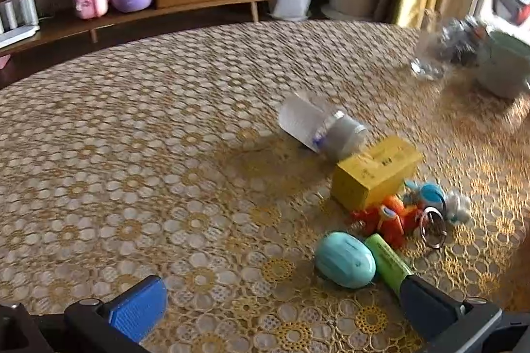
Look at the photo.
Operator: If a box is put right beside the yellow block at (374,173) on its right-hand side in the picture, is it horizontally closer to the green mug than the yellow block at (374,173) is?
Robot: yes
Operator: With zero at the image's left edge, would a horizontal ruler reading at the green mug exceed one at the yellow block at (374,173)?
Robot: yes
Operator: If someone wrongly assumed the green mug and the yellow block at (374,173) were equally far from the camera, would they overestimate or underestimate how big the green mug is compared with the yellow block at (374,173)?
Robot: underestimate
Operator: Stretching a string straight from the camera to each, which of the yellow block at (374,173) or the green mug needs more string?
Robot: the green mug
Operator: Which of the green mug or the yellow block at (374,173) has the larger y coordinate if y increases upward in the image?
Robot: the green mug
